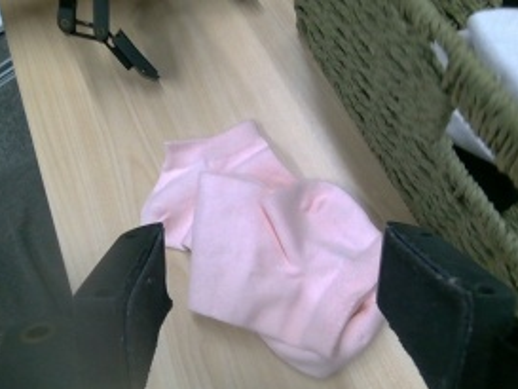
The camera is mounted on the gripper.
[request] In the image, is the green wicker basket at column 355, row 27 down or up with respect to the pink cloth at column 283, row 240?
[reply] up
[request] Is the measured width of the pink cloth at column 283, row 240 above 4.8 cm? Yes or no?
[reply] yes
[request] If we moved the green wicker basket at column 355, row 27 instead of the camera, which way sideways would it need to go to be horizontally centred in the photo?
[reply] left
